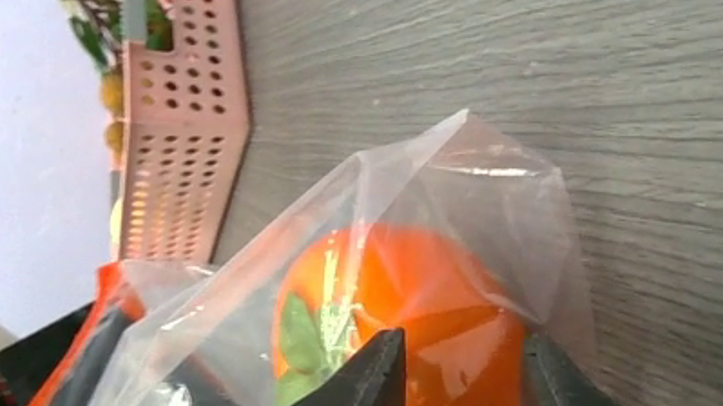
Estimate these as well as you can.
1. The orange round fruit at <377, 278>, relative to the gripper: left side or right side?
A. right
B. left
B. left
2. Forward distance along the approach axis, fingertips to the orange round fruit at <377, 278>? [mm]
10 mm
